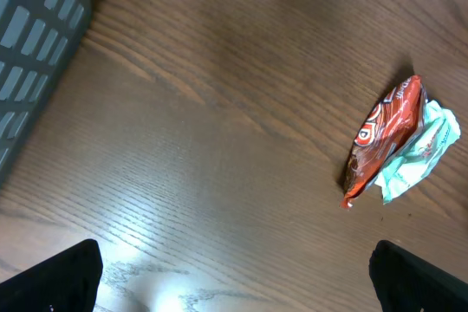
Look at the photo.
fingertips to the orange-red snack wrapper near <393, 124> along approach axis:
224 mm
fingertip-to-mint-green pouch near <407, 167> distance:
279 mm
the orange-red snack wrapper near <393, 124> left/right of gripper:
Right
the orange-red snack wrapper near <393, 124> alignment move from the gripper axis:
Right: 176 mm, down: 32 mm
